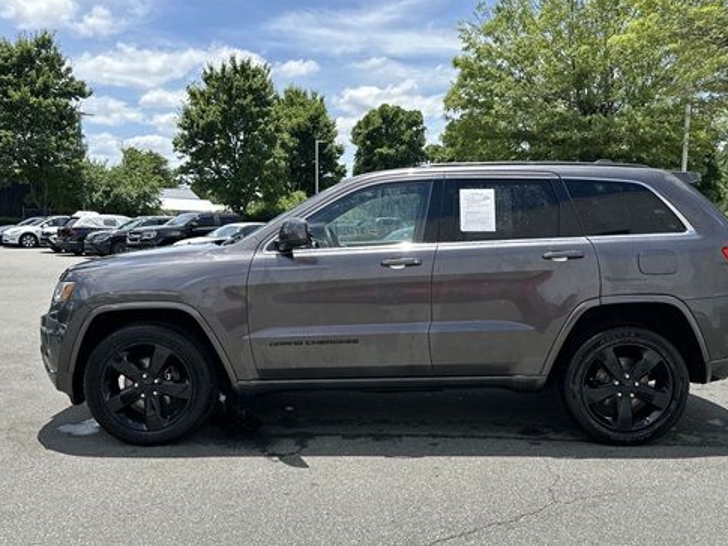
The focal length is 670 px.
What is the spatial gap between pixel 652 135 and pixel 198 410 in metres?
19.9

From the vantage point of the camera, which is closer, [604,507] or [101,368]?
[604,507]

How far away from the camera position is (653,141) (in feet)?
70.5

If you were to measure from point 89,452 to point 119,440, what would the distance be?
7.9 inches

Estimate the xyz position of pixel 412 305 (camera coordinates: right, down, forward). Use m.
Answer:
(0.32, 0.21, 4.39)

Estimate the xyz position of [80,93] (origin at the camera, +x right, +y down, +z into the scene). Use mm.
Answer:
(-14465, -9149, 35607)

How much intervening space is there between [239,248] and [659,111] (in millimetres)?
19569

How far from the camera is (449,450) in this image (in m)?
4.44

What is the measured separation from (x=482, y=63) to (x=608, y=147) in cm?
523

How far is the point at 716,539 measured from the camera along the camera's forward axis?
3.18m

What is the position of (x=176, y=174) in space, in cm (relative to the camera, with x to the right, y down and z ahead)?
(-1026, -538, 3780)

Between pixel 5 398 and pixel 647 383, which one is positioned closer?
pixel 647 383

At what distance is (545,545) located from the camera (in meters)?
3.17

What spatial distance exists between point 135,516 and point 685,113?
67.2ft

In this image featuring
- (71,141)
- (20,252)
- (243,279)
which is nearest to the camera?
(243,279)

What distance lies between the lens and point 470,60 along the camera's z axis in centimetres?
2342

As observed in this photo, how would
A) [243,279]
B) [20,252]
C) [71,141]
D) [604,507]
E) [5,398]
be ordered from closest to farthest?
[604,507], [243,279], [5,398], [20,252], [71,141]

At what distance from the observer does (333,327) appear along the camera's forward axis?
4.42m

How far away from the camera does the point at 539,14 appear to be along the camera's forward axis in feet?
75.4

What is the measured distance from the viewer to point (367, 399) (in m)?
5.59

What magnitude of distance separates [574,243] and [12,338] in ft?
23.4

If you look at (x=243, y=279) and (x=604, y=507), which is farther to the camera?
(x=243, y=279)

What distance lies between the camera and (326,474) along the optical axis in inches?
160
